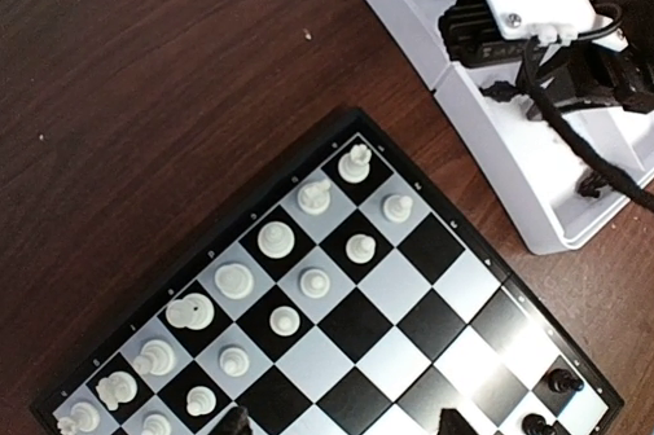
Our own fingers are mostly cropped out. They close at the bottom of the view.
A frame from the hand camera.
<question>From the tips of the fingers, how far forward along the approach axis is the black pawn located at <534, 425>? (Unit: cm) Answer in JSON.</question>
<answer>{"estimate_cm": 9.2}</answer>
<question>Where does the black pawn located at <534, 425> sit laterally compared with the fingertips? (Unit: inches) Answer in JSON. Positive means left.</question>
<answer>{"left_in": -4.7}</answer>
